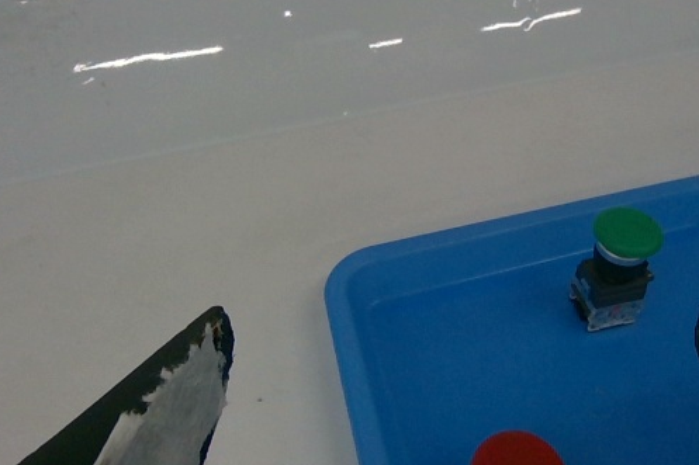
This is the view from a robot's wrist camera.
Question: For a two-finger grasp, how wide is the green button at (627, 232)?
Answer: Around 37 mm across.

